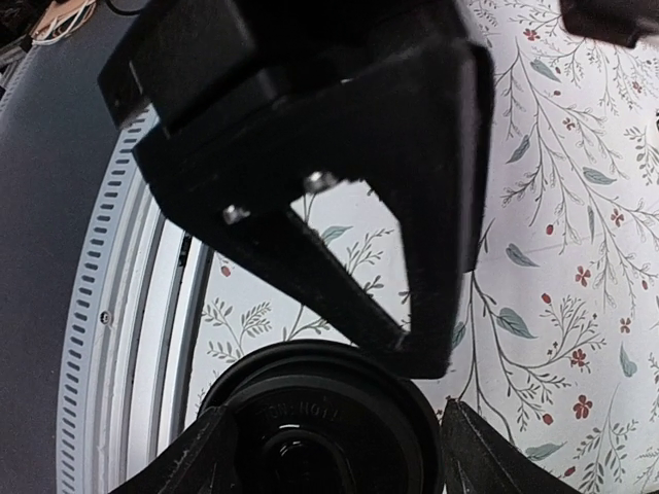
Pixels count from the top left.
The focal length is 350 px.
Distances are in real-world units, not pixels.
Give an estimate of the distance between pixel (161, 332) and pixel (594, 75). Roughly is fine.
443 millimetres

How far is pixel (56, 249) to pixel (72, 367)? Roughly is fine.
115 millimetres

I want to know how far pixel (377, 245) is from pixel (543, 393). Roughly is fine.
153 millimetres

So how far away from us is pixel (403, 307) in this picture? Roughly is fine.
218 millimetres

Say the depth of pixel (594, 75). Roughly is fine.
245 millimetres

Please compare pixel (56, 249) and pixel (543, 393) and say which is nearer to the camera.
pixel (543, 393)

